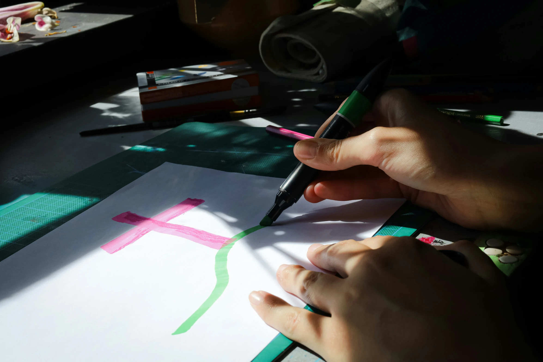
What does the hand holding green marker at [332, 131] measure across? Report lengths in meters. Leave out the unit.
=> 0.014
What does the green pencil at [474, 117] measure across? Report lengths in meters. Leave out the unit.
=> 0.007
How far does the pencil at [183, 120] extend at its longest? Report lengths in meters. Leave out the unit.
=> 0.196
